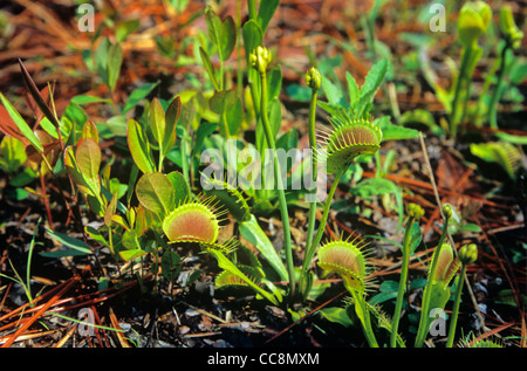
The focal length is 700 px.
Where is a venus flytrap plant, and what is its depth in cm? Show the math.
Location: (261, 69)
Edge pixels: (259, 46), (292, 296)
Span in the image = √((292 − 259)² + (296 − 46)²) = 252 px
Physical span ≈ 10.0 cm
Distance = focal length × physical span ÷ span in the image = 700 × 10.0 ÷ 252 = 27.8 cm
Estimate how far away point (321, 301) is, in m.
0.341
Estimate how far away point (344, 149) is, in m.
0.283
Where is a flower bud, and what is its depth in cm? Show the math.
Location: (510, 28)
Edge pixels: (502, 7), (517, 48)
Span in the image = √((517 − 502)² + (48 − 7)²) = 44 px
Physical span ≈ 2.5 cm
Distance = focal length × physical span ÷ span in the image = 700 × 2.5 ÷ 44 = 39.8 cm
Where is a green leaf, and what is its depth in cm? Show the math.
Location: (240, 275)
Edge pixels: (207, 248), (278, 304)
Span in the image = √((278 − 207)² + (304 − 248)²) = 90 px
Physical span ≈ 4.0 cm
Distance = focal length × physical span ÷ span in the image = 700 × 4.0 ÷ 90 = 31.1 cm
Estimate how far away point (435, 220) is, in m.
0.391
